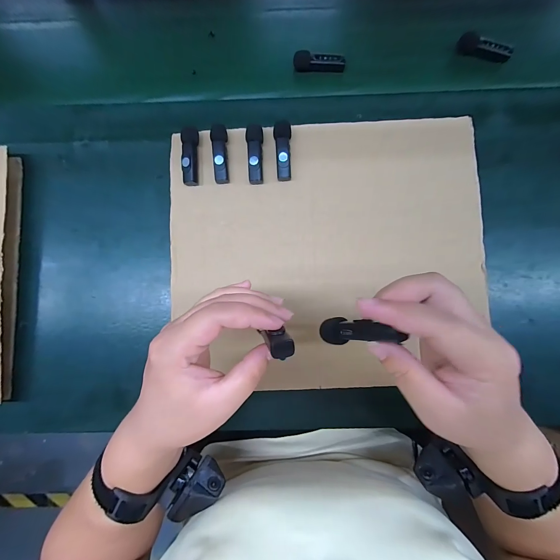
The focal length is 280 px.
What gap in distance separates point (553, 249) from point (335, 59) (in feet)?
1.145

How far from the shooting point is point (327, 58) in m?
0.353

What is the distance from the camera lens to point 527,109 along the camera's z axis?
34.7 cm

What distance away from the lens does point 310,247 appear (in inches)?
12.59

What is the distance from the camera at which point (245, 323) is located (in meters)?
0.180

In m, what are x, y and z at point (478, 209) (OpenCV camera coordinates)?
(0.221, -0.078, 0.314)

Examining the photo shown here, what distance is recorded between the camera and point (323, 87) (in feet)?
1.193

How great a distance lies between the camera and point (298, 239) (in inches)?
12.59

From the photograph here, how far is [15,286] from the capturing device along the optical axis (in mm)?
347

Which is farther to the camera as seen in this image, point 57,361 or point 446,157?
point 57,361

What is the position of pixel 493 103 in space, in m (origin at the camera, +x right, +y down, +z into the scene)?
(0.261, -0.216, 0.345)

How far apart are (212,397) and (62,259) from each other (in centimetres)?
30.5

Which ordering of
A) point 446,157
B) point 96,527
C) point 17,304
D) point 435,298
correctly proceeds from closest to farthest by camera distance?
point 435,298
point 96,527
point 446,157
point 17,304

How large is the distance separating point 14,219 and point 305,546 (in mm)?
460

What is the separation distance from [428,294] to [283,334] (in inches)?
3.67

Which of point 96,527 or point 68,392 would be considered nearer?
point 96,527

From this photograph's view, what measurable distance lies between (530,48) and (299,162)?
34.7 cm

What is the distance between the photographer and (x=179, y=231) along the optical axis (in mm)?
321

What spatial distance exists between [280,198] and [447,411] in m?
0.251

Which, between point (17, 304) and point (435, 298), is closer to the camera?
point (435, 298)

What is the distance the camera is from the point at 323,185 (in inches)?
12.54

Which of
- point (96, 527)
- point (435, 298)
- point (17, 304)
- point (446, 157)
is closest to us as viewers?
point (435, 298)

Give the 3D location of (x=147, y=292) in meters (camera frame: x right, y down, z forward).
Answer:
(-0.164, 0.016, 0.348)
